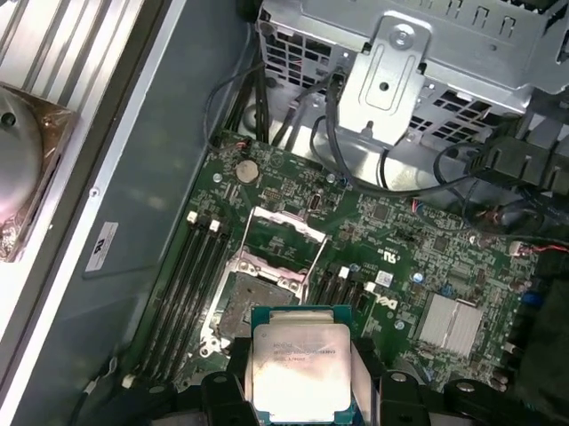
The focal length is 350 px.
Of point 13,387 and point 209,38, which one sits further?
point 209,38

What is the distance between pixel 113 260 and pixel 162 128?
8.9 cm

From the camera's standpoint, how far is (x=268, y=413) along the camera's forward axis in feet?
0.506

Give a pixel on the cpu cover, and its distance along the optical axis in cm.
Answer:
[283, 232], 31.0 cm

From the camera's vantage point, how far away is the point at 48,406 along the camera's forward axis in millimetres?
216

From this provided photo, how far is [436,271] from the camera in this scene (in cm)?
30.5

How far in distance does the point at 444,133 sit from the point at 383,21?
0.383 feet

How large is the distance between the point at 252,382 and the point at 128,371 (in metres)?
0.201

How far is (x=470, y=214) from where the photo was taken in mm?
307

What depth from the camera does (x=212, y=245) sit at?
1.009 ft

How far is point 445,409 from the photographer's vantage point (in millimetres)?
105

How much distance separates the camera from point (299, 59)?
0.914ft

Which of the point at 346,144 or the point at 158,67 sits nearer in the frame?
the point at 158,67

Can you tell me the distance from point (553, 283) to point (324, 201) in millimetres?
192

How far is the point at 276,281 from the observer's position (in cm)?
30.2

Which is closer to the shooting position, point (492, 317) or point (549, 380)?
point (549, 380)

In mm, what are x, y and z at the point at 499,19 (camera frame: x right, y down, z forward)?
(145, -132, 234)

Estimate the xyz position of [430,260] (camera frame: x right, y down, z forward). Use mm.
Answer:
(129, 38, 306)
